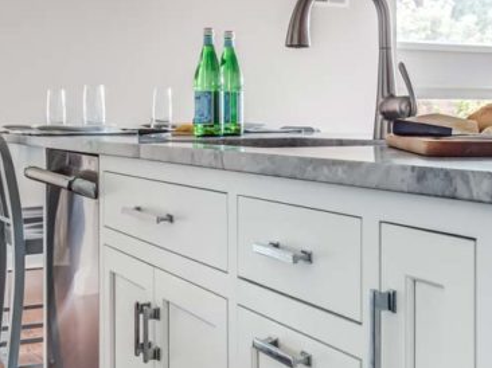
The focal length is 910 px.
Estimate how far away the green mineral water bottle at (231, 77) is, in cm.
253.9
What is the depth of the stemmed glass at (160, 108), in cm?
426.6
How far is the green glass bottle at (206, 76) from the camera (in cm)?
245.3
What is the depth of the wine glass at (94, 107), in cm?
414.5
